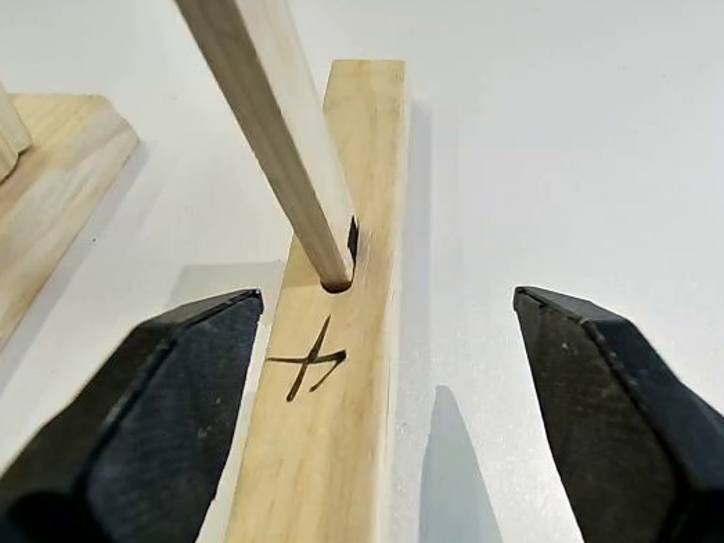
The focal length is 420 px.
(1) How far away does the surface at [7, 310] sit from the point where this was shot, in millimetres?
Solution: 159 millimetres, roughly.
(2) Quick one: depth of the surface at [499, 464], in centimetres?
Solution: Maybe 11.6 centimetres.
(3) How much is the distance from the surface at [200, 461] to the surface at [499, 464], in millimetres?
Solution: Approximately 82 millimetres.
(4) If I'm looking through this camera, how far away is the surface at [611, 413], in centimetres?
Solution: It's roughly 6.1 centimetres from the lens.
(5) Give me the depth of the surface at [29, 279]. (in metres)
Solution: About 0.166 metres from the camera.
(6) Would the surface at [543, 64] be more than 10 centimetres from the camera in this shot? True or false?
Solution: true
